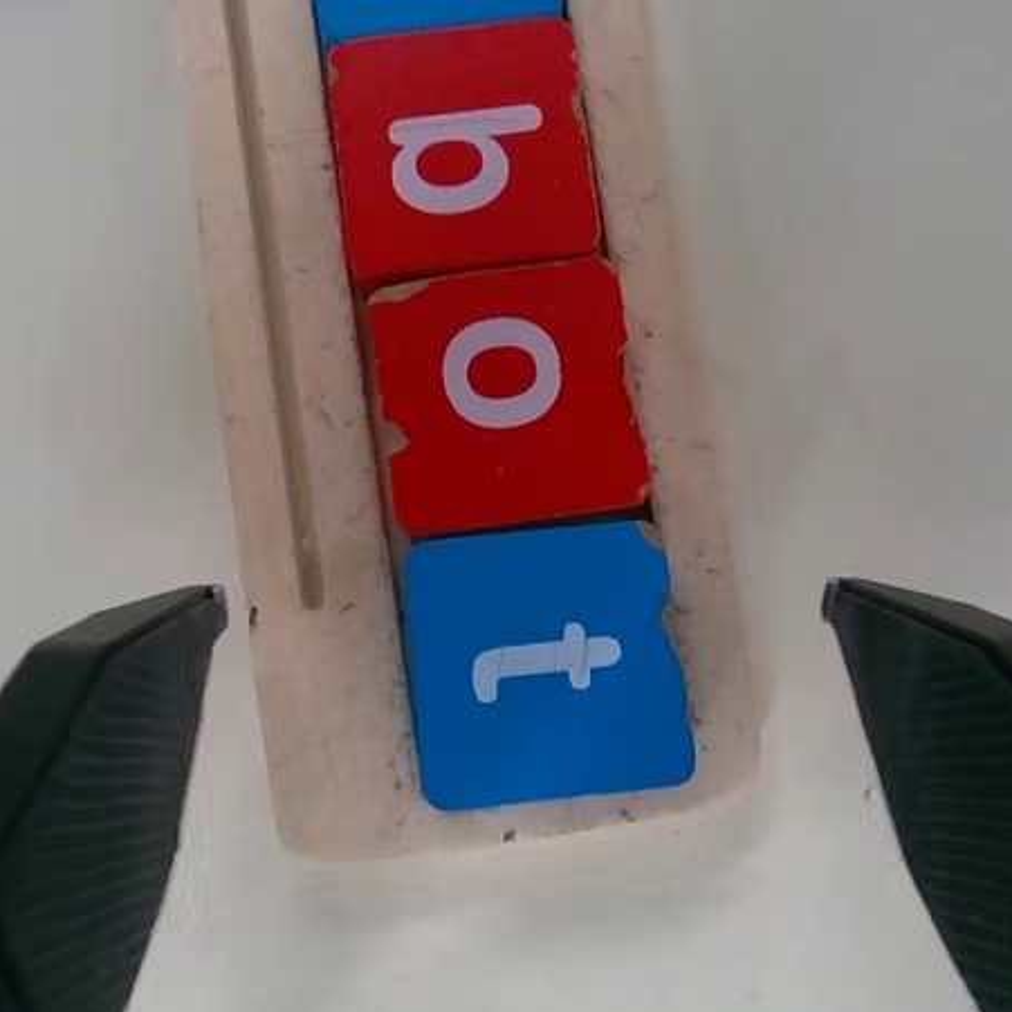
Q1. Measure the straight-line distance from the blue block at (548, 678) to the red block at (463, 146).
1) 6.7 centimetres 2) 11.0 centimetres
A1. 1

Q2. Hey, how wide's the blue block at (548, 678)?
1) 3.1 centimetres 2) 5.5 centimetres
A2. 1

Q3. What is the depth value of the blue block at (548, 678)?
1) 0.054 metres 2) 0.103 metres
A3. 2

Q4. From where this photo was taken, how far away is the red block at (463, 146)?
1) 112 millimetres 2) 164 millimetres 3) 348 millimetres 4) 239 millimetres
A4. 1

